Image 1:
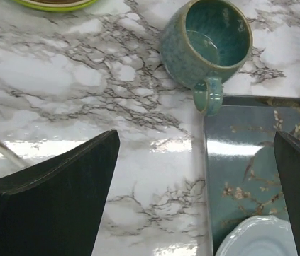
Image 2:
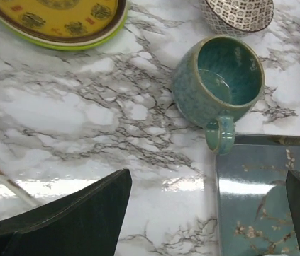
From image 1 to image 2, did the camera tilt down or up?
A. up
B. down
A
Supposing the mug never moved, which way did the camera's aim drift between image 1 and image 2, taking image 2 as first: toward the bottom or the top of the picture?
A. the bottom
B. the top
A
